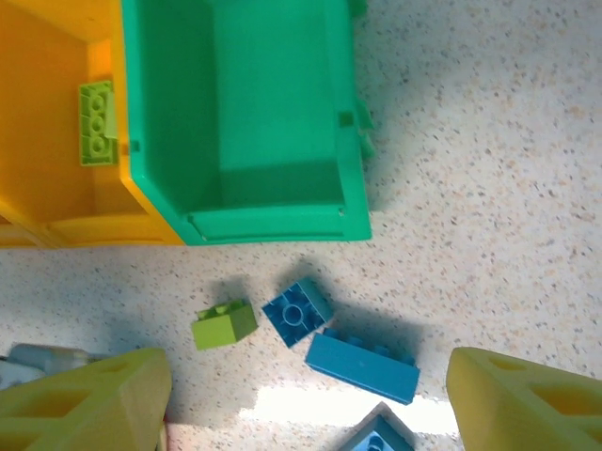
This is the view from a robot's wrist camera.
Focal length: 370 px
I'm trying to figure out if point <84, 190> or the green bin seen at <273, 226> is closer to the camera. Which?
The green bin seen at <273, 226>, it seems.
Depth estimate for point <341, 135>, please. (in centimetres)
About 16.0 centimetres from the camera.
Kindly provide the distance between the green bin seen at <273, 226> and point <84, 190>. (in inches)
Best guess: 7.2 inches.
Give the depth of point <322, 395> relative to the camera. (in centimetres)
Its depth is about 25.1 centimetres.
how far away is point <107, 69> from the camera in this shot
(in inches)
Approximately 11.6 inches.
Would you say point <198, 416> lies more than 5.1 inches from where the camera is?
yes
